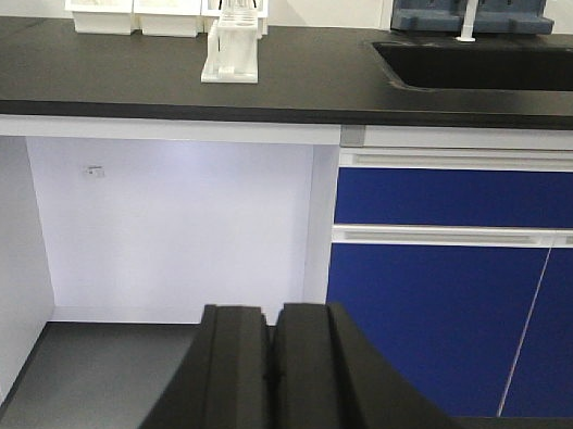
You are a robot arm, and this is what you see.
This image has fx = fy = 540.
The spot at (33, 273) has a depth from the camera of 1.28 metres.
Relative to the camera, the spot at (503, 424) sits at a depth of 1.24 metres.
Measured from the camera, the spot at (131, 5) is 1.23 metres away.
